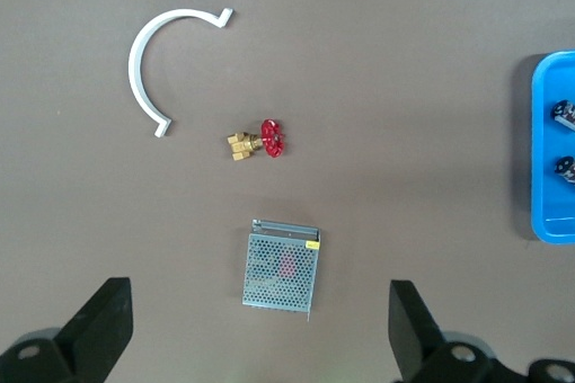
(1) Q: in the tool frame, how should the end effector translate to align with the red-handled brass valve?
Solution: 52 millimetres left; 19 millimetres up.
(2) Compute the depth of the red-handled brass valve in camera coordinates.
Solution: 599 millimetres.
